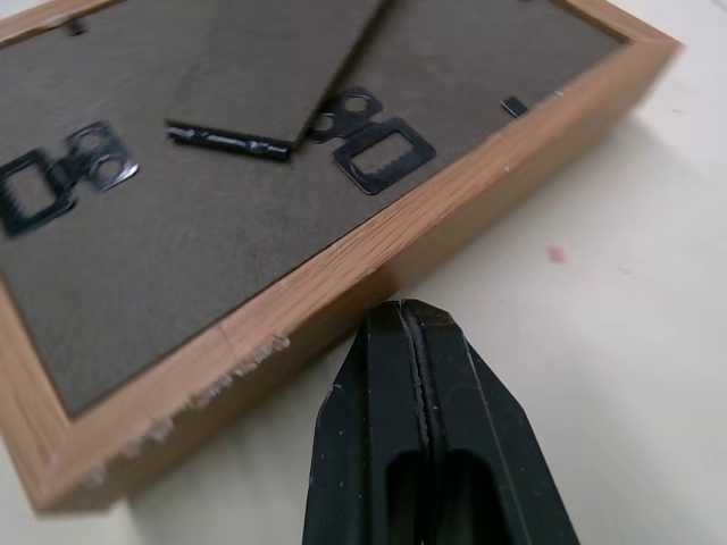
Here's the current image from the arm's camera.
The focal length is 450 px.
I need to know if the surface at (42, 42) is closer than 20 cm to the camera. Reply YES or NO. YES.
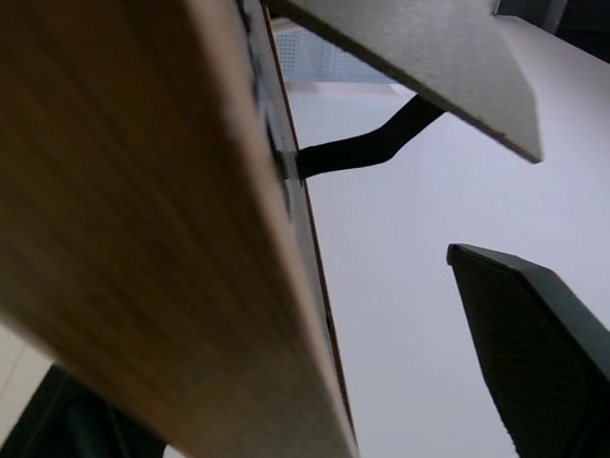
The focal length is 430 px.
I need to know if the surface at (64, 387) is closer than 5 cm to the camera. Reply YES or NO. NO.
